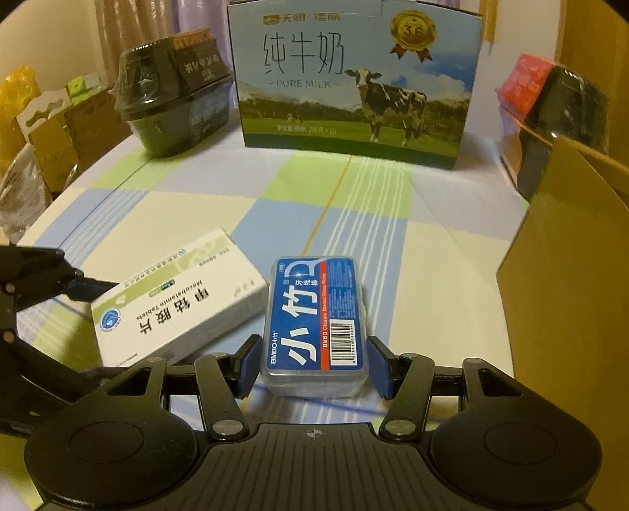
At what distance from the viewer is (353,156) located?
34.0 centimetres

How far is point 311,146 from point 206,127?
6.87 inches

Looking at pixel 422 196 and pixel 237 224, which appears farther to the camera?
pixel 422 196

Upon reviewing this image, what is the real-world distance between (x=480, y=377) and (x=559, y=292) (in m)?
0.095

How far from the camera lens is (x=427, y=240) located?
241mm

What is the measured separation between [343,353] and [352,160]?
269mm

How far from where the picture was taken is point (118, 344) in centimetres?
14.8

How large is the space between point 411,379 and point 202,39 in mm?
463

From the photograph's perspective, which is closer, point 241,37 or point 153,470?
point 153,470

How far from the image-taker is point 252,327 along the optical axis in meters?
0.189

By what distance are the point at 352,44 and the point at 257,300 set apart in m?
0.269

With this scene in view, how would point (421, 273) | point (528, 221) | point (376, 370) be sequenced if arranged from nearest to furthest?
point (376, 370), point (528, 221), point (421, 273)

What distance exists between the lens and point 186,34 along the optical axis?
27.3cm

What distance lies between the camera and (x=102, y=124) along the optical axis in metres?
0.813

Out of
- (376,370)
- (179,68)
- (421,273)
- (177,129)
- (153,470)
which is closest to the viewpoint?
(153,470)

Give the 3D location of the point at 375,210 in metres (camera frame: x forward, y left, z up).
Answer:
(0.269, -0.057, 0.057)

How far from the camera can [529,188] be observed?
0.273 metres

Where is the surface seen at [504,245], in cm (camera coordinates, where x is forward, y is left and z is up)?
(23.7, -18.0, 2.5)

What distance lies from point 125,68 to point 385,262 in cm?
38.7

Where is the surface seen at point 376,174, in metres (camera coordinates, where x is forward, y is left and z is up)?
(0.312, -0.069, 0.108)

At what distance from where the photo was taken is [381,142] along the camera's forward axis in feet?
1.045

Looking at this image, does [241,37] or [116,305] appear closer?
[116,305]

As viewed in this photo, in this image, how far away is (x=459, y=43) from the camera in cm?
20.2
